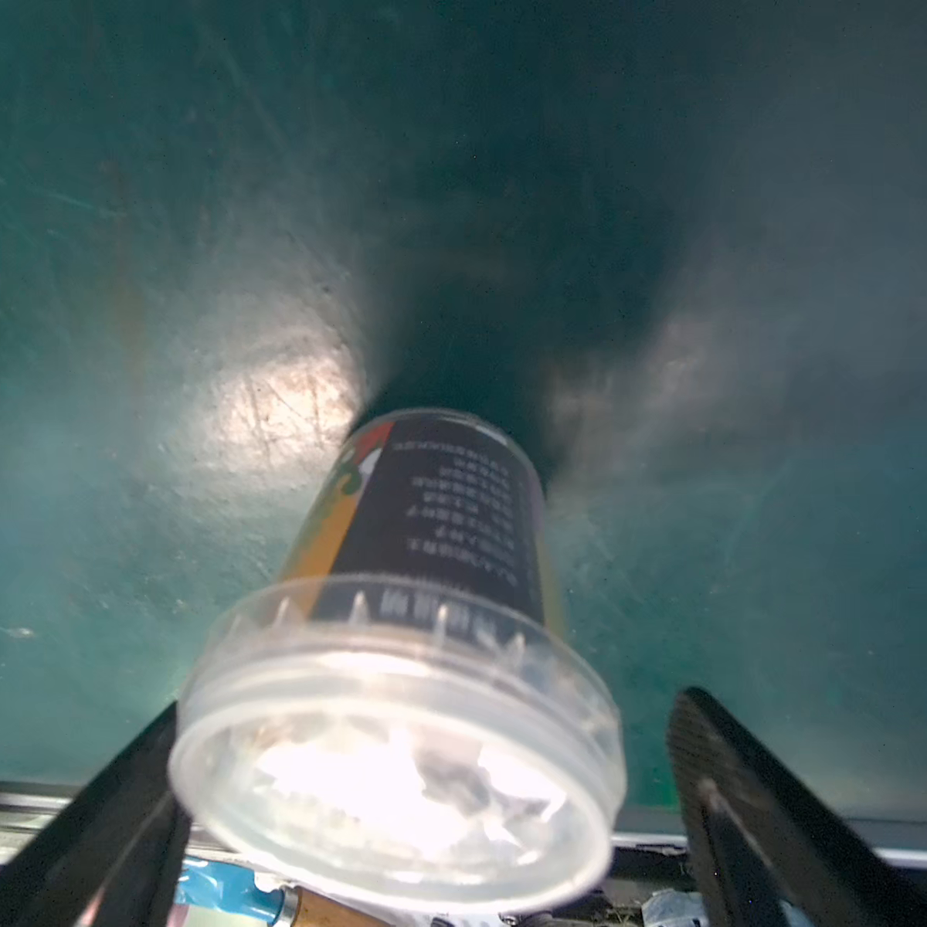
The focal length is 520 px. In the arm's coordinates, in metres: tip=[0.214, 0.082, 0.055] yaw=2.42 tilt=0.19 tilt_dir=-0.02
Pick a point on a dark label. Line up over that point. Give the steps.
Dark label: at (459, 513)
Spot straight below the gripper: (440, 746)
Error right in the image ≈ 0.000 m
Error up in the image ≈ 0.041 m
Image right, in the arm's axes = (cos(yaw), sin(yaw)) = (cos(2.42), sin(2.42)) = (-0.751, 0.661)
Image up, in the arm's axes = (-sin(yaw), cos(yaw)) = (-0.661, -0.751)
Move = error right × image right + error up × image up = 0.000 × (-0.751, 0.661) + 0.041 × (-0.661, -0.751) = (-0.027, -0.031) m
New position = tip + move = (0.214, 0.082) + (-0.027, -0.031) = (0.187, 0.051) m
Distance to move = √((-0.027)² + (-0.031)²) = 0.041 m
Already lined up (within 0.02 m)? 0.041 ≥ 0.02, so no
